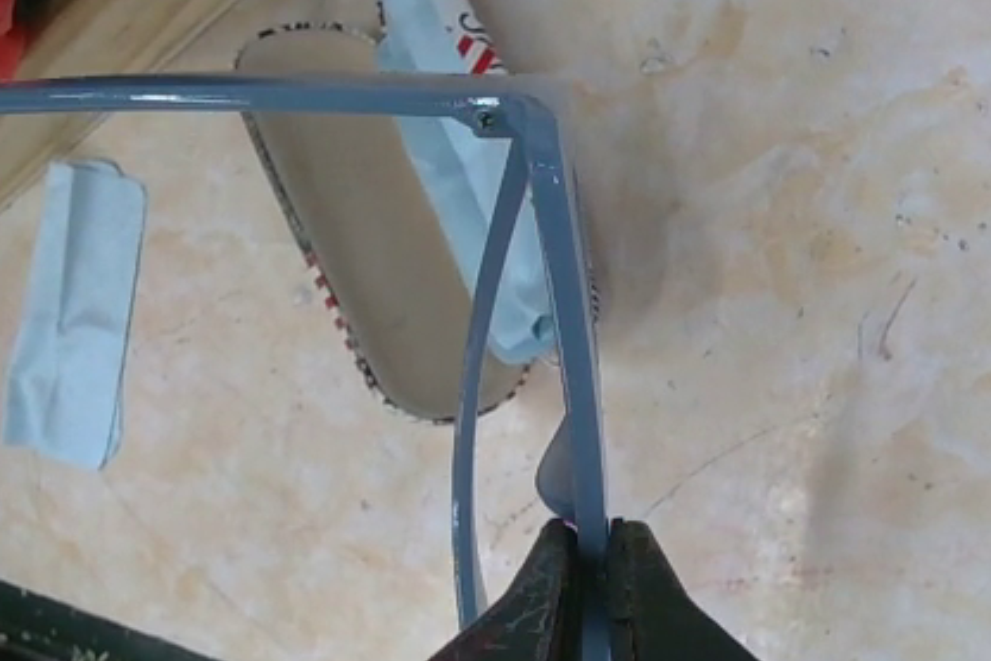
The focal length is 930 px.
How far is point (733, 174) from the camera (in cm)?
31.4
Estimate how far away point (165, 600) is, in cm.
41.7
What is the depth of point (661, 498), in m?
0.328
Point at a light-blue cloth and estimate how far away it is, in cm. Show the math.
Position in the image: (72, 341)
Opposite edges: (58, 457), (92, 159)
Size in the image = sqrt((92 - 58)^2 + (457 - 159)^2) = 300 px
Physical size ≈ 14.0 cm
Distance = focal length * physical size / size in the image = 930 * 14.0 / 300 = 43.4 cm
